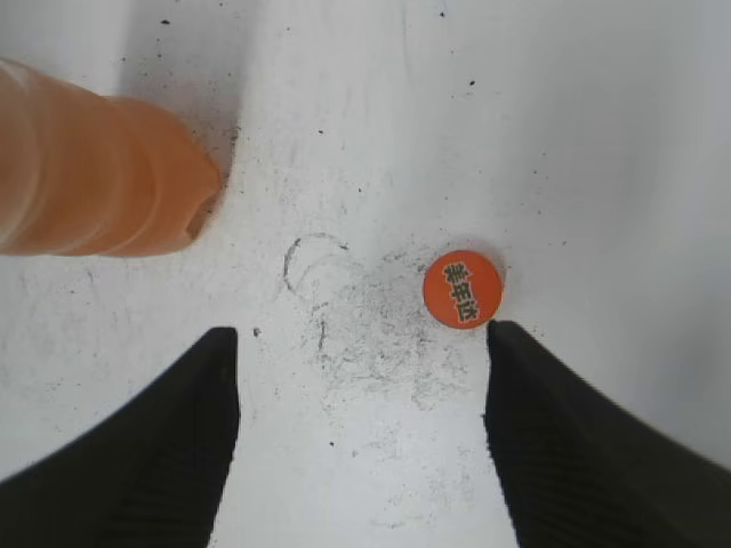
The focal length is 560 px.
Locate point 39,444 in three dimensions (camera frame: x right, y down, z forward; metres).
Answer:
(-0.152, 0.089, 0.262)

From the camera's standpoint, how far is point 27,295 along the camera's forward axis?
0.26m

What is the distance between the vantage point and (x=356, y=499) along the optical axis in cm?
23.0

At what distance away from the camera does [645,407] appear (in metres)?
0.20

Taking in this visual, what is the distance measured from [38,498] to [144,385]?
0.647 feet

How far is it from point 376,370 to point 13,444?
0.18 meters

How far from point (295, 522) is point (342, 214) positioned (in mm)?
131

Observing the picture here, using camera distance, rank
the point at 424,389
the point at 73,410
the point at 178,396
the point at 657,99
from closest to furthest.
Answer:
the point at 178,396 → the point at 657,99 → the point at 424,389 → the point at 73,410

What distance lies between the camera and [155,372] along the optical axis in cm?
24.8

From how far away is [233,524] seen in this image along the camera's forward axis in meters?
0.24

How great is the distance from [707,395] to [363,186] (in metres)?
0.15

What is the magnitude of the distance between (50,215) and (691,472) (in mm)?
150

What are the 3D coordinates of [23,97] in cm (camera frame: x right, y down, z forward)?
(-8.4, -3.8, 13.8)

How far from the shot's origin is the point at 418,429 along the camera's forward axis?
22.3cm

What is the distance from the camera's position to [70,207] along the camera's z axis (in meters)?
0.15

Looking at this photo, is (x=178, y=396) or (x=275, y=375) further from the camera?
(x=275, y=375)

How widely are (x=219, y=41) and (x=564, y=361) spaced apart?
188mm

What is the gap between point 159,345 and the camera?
0.25 m

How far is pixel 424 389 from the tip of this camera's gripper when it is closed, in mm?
108

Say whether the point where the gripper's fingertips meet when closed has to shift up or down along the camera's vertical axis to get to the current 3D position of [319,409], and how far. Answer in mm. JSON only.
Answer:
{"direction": "down", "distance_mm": 39}

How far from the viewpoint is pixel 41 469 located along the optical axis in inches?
2.78

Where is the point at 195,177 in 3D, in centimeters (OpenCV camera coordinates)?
(-6.4, -2.8, 20.9)

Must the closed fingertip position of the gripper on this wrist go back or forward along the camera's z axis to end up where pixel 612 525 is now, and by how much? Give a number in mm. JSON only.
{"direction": "back", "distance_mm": 56}

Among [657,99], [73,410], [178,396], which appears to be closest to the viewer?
[178,396]

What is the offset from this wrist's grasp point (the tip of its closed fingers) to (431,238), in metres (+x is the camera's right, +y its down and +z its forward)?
(0.026, -0.032, 0.098)

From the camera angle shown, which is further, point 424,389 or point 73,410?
point 73,410
